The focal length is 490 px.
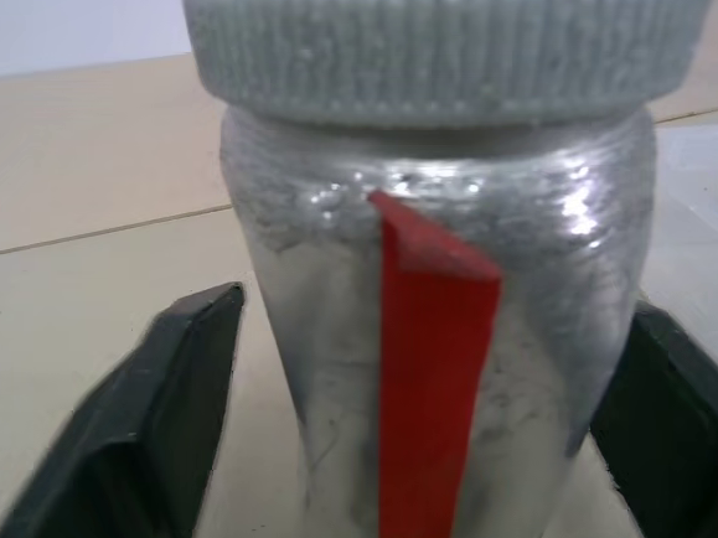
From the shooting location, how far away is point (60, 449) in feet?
0.189

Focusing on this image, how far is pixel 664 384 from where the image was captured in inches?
2.67

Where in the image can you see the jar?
(438, 347)

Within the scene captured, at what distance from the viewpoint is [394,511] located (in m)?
0.066

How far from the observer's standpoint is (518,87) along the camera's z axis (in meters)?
0.047

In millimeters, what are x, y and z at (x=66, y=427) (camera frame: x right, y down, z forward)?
(-36, 20, 59)

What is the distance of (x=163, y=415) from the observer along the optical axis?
0.060 meters

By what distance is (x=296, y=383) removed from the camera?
0.206ft

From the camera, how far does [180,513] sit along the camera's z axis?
0.064 metres

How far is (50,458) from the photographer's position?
0.057 m

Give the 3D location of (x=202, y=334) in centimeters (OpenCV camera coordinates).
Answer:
(-2.4, 1.0, 7.4)
